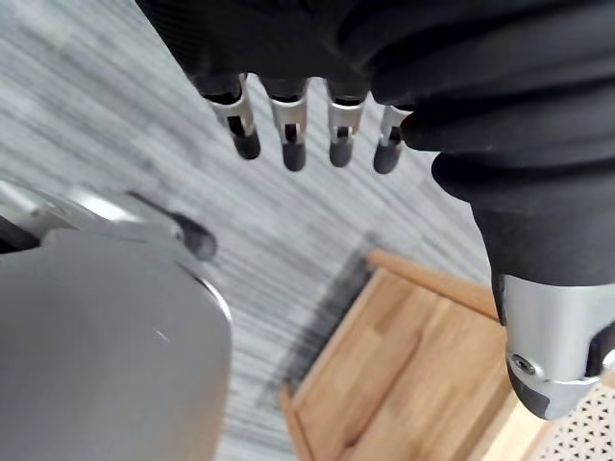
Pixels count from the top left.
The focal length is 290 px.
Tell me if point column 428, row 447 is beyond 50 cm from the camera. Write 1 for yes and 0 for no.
0

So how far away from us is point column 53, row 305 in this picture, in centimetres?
About 9.2 cm.

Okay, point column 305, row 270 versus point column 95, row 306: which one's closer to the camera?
Point column 95, row 306.

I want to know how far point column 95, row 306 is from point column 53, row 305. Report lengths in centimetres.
About 1.2 cm.

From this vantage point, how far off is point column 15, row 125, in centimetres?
About 44.7 cm.

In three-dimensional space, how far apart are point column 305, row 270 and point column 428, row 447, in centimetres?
About 39.3 cm.

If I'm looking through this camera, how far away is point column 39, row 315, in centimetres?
About 8.7 cm.

